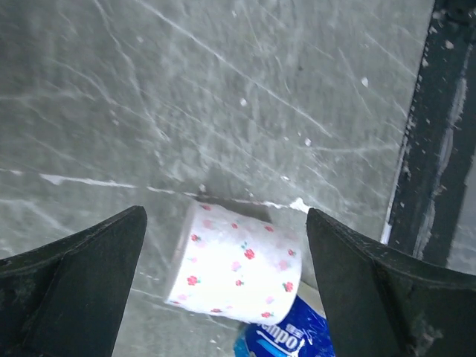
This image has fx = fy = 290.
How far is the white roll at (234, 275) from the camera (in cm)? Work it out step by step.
True size ≈ 9.8 cm
Endpoints: (222, 315), (252, 218)
Apparent size = sqrt((252 - 222)^2 + (315 - 218)^2) = 102 px
Depth = focal length * true size / apparent size = 290 * 9.8 / 102 = 27.9 cm
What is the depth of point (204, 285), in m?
0.258
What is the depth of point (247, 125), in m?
0.347
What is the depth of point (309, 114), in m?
0.359
